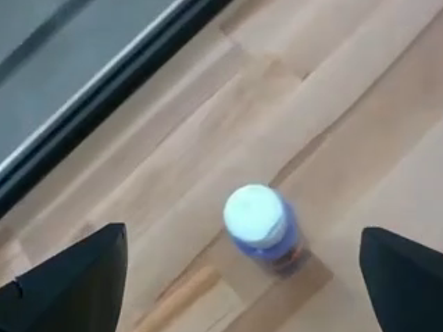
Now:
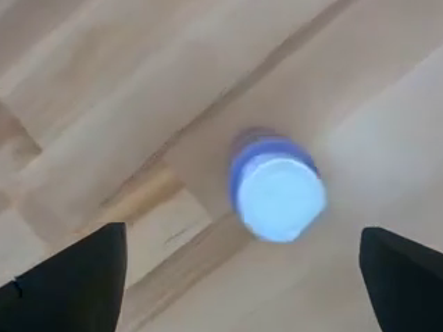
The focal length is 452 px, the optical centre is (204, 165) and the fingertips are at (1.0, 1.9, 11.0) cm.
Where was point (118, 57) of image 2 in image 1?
[173, 187]
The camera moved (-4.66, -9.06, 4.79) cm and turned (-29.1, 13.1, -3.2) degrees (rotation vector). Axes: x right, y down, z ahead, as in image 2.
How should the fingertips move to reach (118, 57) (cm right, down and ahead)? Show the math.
In image 1: (173, 187)
Lens distortion: small
With the camera's turn undone = (173, 187) rotated by (29.1, -13.1, 3.2) degrees = (59, -70)
Parallax in y = -70 - 57 = -127 px
Pixels from centre = -70 - 165 = -235 px
Depth = (focal length * move down - pixels from centre * move ahead) / parallax = (452 * (-9.06) - (-235) * 4.79) / (-127) = (-4095.12 - (-1125.65)) / (-127) = -2969.47 / (-127) = 23.4 cm
Right of the camera = (x - centre x) * depth / focal length = (118 - 204) * 23.4 / 452 = -4.5 cm
Down from the camera = (y - centre y) * depth / focal length = (57 - 165) * 23.4 / 452 = -5.6 cm
Offset = (right, down, depth) - fingertips = (-4.5, -5.6, 23.4) - (1.0, 1.9, 11.0) = (-5.5, -7.5, 12.4) cm
Between the fingers? no
